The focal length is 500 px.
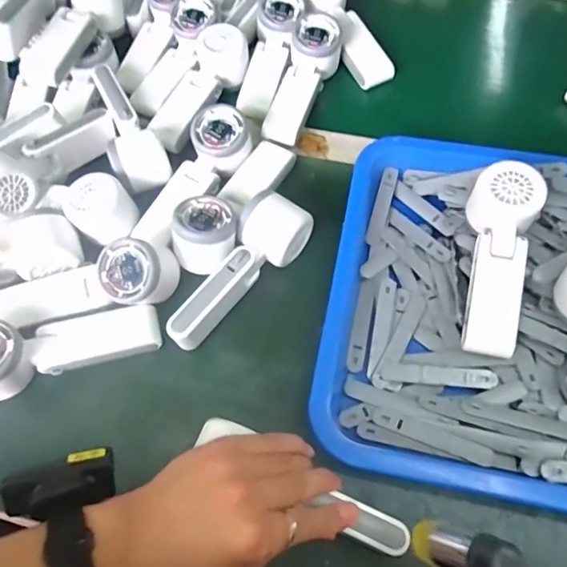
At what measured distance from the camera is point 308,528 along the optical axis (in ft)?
1.06

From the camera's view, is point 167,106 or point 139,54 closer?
point 167,106

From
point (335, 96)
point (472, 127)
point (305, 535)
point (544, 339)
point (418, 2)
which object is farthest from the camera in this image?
point (472, 127)

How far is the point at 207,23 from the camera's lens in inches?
23.28

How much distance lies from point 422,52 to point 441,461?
888mm

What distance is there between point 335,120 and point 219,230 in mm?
270

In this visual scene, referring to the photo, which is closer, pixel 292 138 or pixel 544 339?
pixel 544 339

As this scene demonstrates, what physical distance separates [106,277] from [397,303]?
0.26 metres

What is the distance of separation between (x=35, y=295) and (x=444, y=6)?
3.038ft

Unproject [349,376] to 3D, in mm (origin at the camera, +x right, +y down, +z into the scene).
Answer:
(57, 81, 431)

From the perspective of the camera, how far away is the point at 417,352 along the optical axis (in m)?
0.44

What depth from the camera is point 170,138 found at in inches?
21.24

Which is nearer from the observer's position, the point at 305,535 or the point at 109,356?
the point at 305,535

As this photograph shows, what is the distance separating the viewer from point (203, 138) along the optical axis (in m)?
0.50

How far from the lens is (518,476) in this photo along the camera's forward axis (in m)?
0.38

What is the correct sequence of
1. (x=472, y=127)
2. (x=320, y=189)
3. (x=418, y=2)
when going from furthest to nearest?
(x=472, y=127), (x=418, y=2), (x=320, y=189)

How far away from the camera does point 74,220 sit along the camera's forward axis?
1.531ft

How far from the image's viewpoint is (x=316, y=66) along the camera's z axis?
0.58m

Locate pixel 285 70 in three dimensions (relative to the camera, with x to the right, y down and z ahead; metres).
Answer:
(0.002, -0.250, 0.585)

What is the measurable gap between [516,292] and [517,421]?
4.07 inches

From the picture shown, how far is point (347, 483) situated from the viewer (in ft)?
1.29

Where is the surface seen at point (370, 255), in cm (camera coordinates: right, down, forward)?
(8.3, -2.6, 47.6)

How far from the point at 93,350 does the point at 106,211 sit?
131 mm
